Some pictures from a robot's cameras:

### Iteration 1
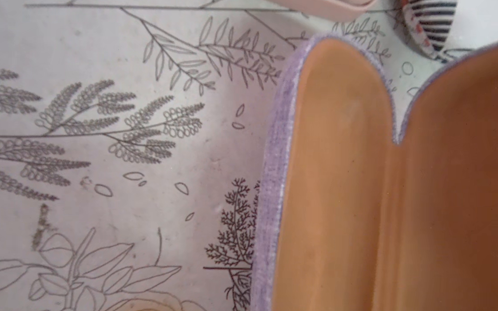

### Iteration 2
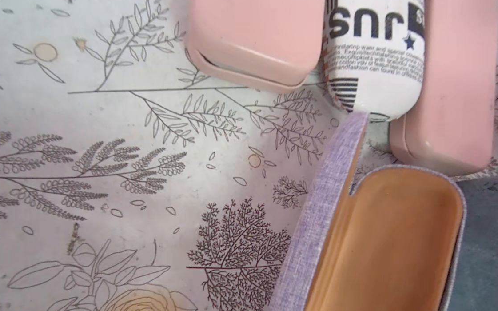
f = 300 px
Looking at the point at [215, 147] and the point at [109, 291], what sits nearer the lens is the point at [109, 291].
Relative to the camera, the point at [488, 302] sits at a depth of 15 cm.
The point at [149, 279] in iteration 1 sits 10 cm from the camera.
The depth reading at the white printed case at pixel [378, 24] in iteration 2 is 17 cm.
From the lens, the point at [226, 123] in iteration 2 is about 17 cm away.
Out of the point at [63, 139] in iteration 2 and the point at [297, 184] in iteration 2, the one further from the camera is the point at [297, 184] in iteration 2.
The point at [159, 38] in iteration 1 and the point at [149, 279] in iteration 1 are 8 cm apart.
